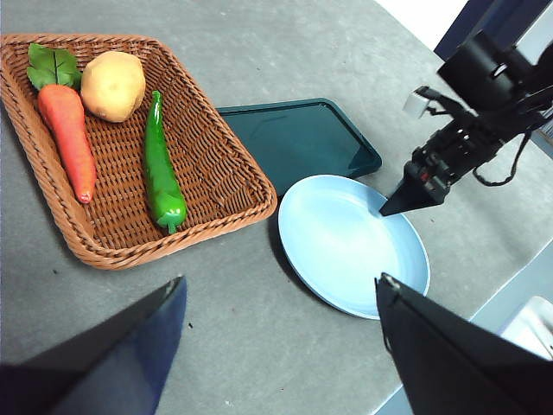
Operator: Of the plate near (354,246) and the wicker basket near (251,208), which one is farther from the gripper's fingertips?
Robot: plate
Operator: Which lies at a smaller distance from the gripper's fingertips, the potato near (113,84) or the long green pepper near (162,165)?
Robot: long green pepper
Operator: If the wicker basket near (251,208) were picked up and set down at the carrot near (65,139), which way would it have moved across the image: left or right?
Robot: left
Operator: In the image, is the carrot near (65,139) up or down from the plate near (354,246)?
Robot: up
